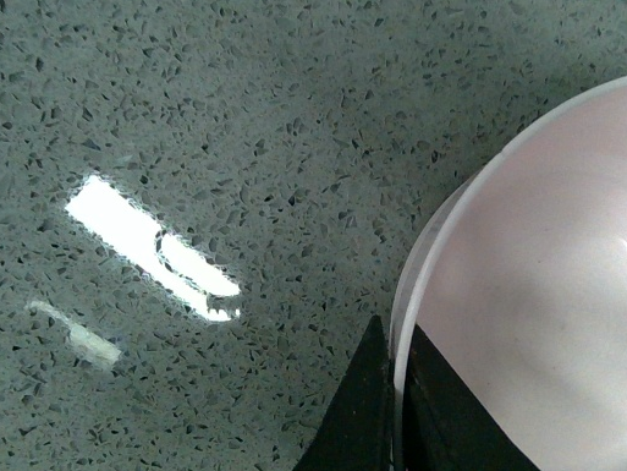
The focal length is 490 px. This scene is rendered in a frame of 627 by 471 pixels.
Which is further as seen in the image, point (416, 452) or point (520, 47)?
point (520, 47)

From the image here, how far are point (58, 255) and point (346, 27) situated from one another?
9.4 cm

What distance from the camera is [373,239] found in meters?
0.130

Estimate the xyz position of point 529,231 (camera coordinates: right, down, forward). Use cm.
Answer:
(5.8, -0.1, 12.8)

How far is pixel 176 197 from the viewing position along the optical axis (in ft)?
0.412

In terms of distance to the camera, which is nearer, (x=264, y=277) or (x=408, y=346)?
(x=408, y=346)

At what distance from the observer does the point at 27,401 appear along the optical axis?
0.422 ft

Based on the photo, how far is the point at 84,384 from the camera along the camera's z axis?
129mm

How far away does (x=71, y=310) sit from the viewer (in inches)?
5.01

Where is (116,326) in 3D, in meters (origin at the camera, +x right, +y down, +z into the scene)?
(-0.050, 0.023, 0.128)

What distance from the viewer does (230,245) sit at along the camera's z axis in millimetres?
127

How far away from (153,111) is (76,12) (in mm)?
31

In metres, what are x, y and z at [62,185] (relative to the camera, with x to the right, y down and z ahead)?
(-0.063, -0.013, 0.124)

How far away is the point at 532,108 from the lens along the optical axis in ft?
0.430

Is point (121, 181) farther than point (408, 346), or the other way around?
point (121, 181)

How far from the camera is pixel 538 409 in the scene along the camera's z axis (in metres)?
0.132

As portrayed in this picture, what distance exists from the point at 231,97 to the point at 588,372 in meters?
0.123

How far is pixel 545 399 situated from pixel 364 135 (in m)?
0.088

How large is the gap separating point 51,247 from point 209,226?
3.9cm

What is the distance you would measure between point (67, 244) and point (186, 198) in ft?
0.104

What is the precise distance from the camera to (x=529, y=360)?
133 millimetres
